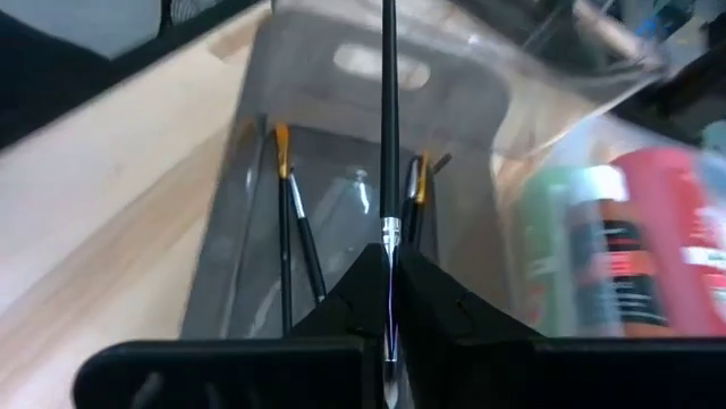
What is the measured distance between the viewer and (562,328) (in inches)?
7.35

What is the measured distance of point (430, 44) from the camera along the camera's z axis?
0.678 feet

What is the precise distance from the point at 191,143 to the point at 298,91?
7.3 centimetres

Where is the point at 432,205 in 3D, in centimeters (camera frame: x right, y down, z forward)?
(4.9, 0.1, 25.2)

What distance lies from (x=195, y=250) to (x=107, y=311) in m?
0.05

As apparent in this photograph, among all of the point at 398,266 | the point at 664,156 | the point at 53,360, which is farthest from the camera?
the point at 664,156

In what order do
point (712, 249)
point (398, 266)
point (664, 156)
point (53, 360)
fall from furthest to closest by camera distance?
point (664, 156)
point (712, 249)
point (53, 360)
point (398, 266)

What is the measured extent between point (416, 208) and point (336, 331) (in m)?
0.19

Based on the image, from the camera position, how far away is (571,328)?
0.18m

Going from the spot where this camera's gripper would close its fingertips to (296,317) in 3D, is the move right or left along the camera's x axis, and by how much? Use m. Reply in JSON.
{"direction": "left", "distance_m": 0.045}

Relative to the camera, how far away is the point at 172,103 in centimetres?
23.0

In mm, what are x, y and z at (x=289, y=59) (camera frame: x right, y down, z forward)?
(-41, -82, 211)

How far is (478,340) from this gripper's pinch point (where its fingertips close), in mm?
53

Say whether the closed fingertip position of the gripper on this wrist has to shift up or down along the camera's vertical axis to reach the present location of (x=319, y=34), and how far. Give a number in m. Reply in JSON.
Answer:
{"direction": "up", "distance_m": 0.110}

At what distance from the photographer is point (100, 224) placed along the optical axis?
18.8cm

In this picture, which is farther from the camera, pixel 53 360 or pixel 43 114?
pixel 43 114

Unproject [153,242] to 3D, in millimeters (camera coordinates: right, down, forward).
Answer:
(-108, 21, 192)

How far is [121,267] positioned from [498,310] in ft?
0.61

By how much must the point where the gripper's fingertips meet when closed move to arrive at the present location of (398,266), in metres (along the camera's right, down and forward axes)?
(-0.001, -0.003, -0.018)

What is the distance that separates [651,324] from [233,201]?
0.21m

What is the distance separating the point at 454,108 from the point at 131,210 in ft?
0.65

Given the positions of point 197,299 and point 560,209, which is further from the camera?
point 560,209

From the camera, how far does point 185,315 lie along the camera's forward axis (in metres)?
0.18

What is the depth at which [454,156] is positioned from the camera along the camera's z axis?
10.61 inches

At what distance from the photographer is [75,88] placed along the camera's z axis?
214 millimetres

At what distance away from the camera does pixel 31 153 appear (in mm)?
193

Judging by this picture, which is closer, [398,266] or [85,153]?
[398,266]
